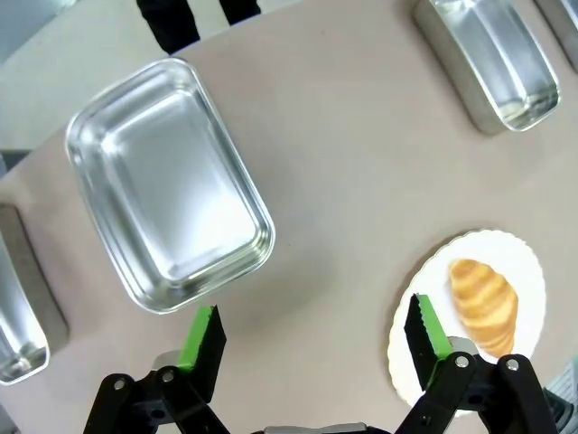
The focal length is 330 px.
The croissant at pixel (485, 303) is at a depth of 27.4 cm.
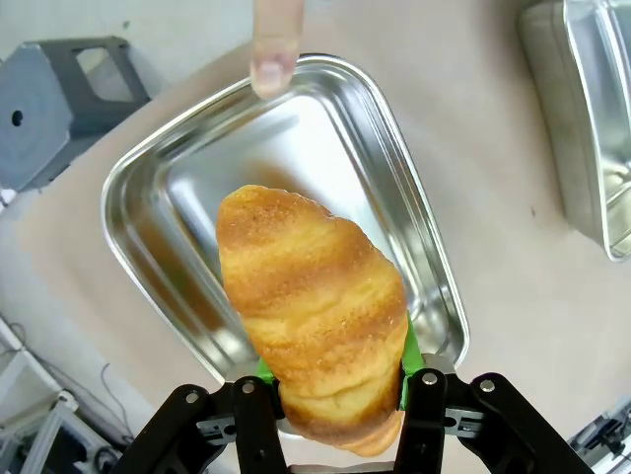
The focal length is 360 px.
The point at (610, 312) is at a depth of 28.0 cm.
